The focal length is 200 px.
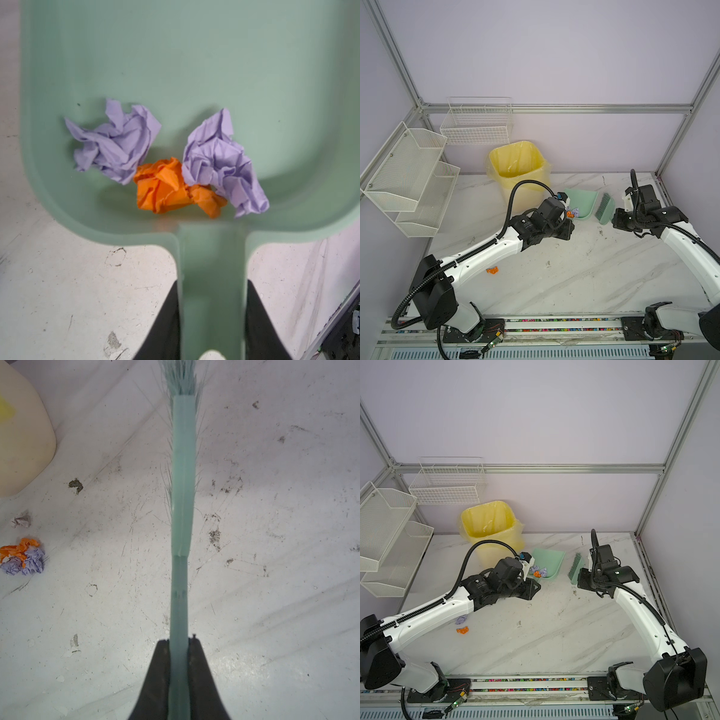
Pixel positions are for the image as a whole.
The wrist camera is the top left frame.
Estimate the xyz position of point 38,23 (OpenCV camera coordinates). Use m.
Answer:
(-0.055, -0.058, 0.090)

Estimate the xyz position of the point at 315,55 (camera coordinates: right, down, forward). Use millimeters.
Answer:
(64, -55, 86)

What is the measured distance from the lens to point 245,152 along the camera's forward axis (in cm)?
9.8

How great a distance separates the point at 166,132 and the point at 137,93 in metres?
0.02

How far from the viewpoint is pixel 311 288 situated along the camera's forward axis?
1.057 ft

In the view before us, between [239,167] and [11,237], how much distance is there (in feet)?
0.88

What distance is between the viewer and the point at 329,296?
327mm

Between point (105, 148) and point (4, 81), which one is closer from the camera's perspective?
point (105, 148)

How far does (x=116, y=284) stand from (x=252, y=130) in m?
0.24

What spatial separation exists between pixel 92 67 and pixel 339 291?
0.48 m

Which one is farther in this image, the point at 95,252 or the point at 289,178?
the point at 95,252

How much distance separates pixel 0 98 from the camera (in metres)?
0.28

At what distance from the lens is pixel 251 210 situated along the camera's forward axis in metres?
0.09

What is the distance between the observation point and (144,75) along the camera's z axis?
10.1 cm

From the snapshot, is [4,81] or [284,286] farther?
[284,286]

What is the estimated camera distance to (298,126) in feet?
0.30

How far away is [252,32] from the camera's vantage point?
0.09 meters
